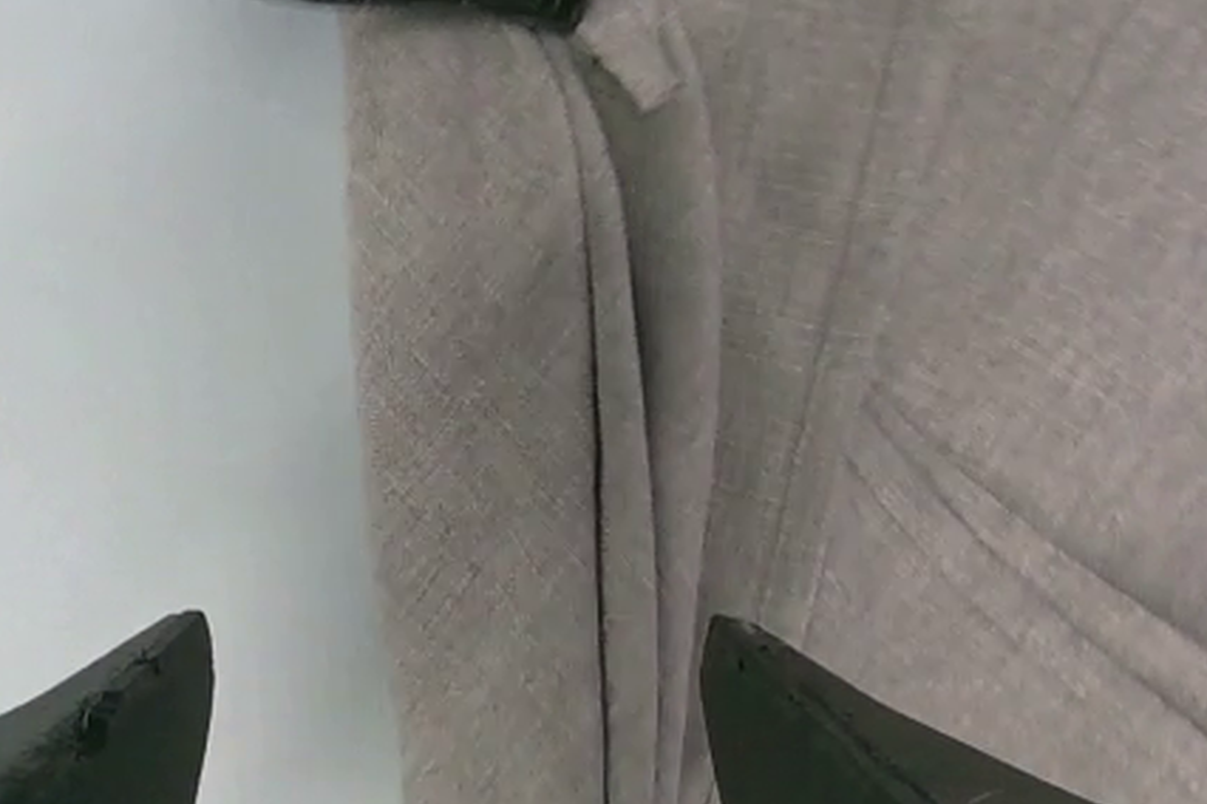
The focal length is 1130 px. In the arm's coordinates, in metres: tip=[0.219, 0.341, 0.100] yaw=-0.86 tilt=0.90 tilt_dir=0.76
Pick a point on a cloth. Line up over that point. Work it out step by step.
Cloth: pixel (876, 298)
Where the gripper would land: (474, 589)
Offset right in the picture ≈ 0.081 m
Offset up in the picture ≈ 0.058 m
Picture right, in the arm's axes = (cos(yaw), sin(yaw)) = (cos(-0.86), sin(-0.86)) = (0.652, -0.758)
Picture up, in the arm's axes = (-sin(yaw), cos(yaw)) = (0.758, 0.652)
Move = offset right * picture right + offset up * picture up = 0.081 * (0.652, -0.758) + 0.058 * (0.758, 0.652) = (0.097, -0.024) m
Target = tip + move = (0.219, 0.341) + (0.097, -0.024) = (0.316, 0.317) m
Length of the move = sqrt(0.097^2 + (-0.024)^2) = 0.100 m
Lined up already (within 0.02 m)? 0.100 >= 0.02, so no
